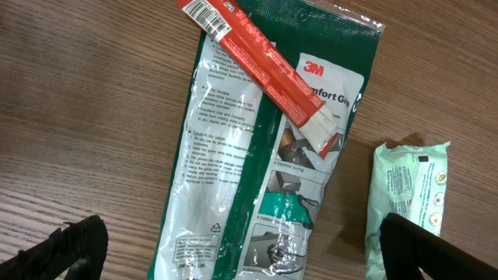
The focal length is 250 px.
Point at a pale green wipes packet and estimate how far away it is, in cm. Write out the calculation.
Location: (410, 167)
Edges: (368, 206), (442, 215)
Size in the image = √((442 - 368)² + (215 - 206)²) = 75 px
Real size ≈ 6.7 cm
Distance from the camera = focal length × real size / size in the image = 250 × 6.7 / 75 = 22.3 cm
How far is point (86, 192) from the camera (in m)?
0.190
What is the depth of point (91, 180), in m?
0.190
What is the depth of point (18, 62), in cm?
17.1
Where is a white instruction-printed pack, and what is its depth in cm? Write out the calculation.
Location: (251, 174)
Edges: (182, 128), (334, 163)
Size in the image = √((334 - 182)² + (163 - 128)²) = 156 px
Real size ≈ 12.3 cm
Distance from the camera = focal length × real size / size in the image = 250 × 12.3 / 156 = 19.7 cm
